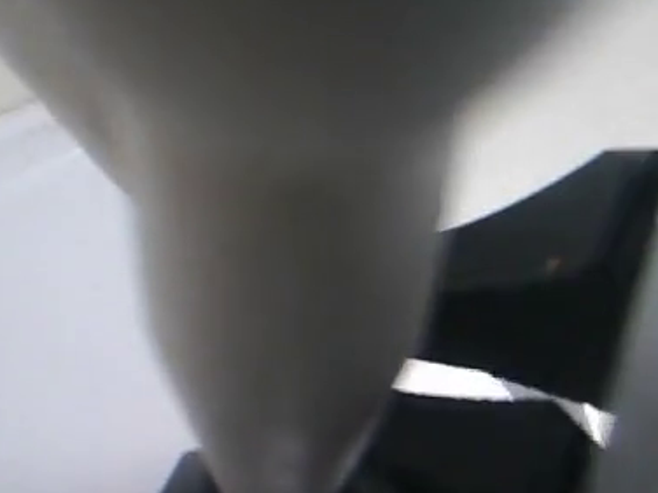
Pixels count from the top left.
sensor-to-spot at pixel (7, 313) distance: 8 inches
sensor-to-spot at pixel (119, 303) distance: 9 inches
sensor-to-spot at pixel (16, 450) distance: 8 inches
